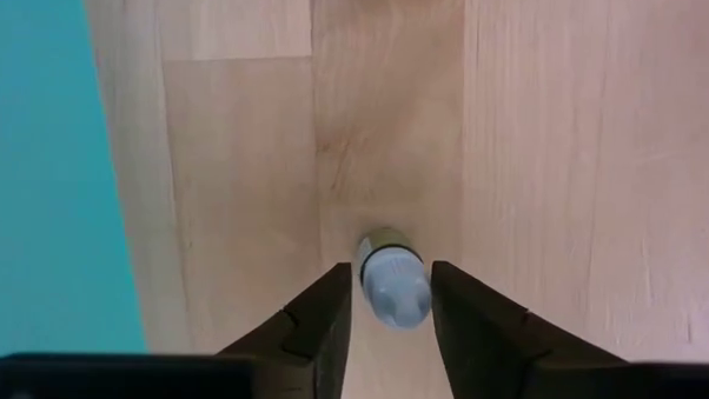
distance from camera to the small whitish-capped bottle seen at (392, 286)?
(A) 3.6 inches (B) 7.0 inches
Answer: A
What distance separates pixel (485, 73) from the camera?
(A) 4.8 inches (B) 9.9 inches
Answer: A
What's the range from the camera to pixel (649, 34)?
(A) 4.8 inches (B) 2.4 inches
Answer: A
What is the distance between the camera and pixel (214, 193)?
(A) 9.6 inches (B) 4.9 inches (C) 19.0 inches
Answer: B
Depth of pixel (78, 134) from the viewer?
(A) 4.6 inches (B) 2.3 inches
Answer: A
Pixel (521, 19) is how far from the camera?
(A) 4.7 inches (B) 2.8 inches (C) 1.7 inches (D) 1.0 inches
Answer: A
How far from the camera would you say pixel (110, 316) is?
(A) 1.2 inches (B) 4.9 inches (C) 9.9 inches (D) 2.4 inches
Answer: B
